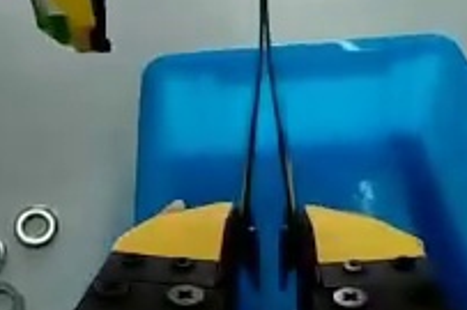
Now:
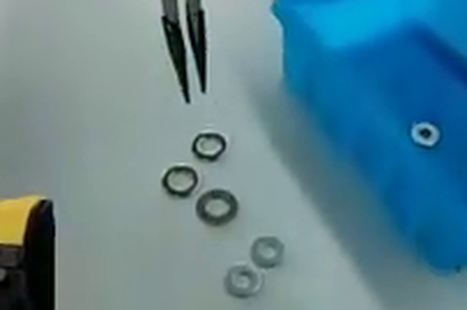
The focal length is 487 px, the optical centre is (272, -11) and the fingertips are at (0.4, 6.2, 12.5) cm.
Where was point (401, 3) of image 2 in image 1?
[385, 102]
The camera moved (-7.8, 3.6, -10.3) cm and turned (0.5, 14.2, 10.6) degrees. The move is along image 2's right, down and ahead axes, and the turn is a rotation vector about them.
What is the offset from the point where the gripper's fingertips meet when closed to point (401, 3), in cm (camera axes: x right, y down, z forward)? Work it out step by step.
In image 1: (385, 102)
Lens distortion: small
Without the rotation = (385, 102) rotated by (-0.5, -14.2, -10.6) degrees = (282, 92)
Parallax in x = 282 − 401 = -119 px
Pixels from centre = 282 − 272 = 10 px
Depth = (focal length × move right − pixels from centre × move ahead) / parallax = (487 × (-7.8) − 10 × (-10.3)) / (-119) = (-3798.6 − (-103)) / (-119) = -3695.6 / (-119) = 31.1 cm
Right of the camera ≈ 8.5 cm
Down from the camera ≈ 0.9 cm
Offset = (right, down, depth) − fingertips = (8.5, 0.9, 31.1) − (0.4, 6.2, 12.5) = (8.1, -5.3, 18.6) cm
Between the fingers? no
